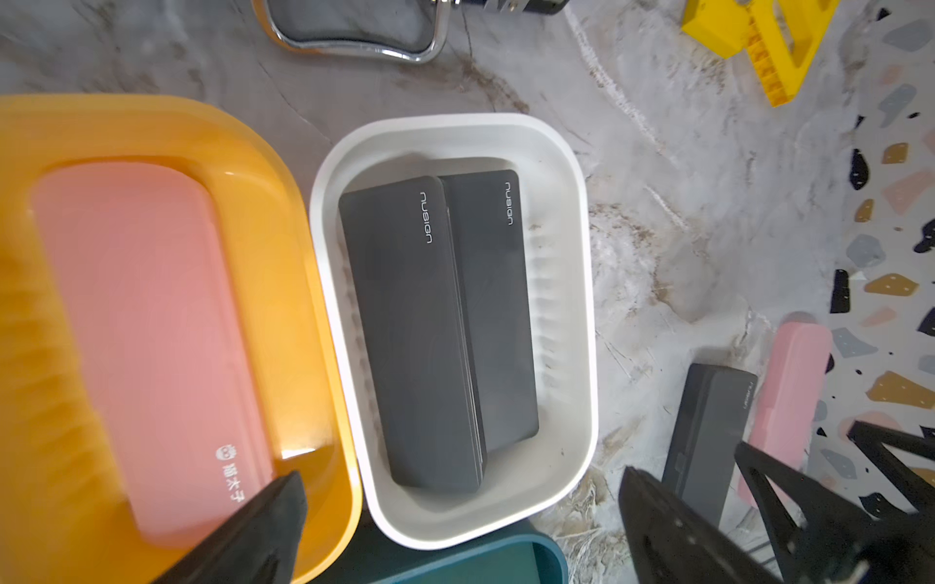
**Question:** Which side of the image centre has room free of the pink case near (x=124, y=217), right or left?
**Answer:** right

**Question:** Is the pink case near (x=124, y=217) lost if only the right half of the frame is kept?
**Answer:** yes

